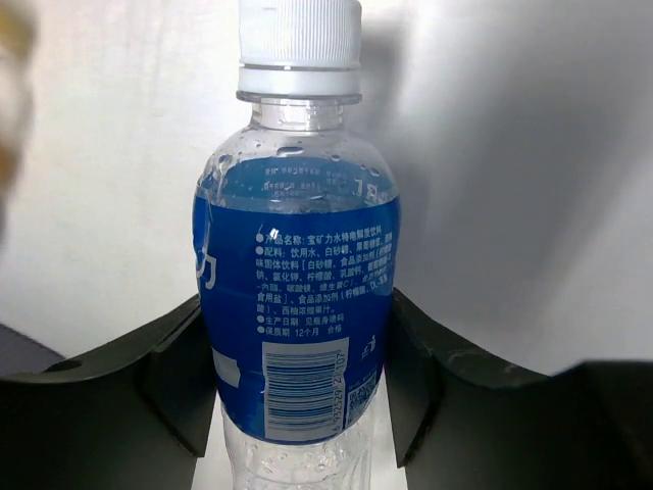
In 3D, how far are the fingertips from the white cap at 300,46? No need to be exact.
The Euclidean distance from the gripper fingertips to the white cap at 300,46 is 3 in.
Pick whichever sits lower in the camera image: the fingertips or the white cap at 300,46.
The fingertips are lower in the camera image.
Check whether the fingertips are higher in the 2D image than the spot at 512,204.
No.
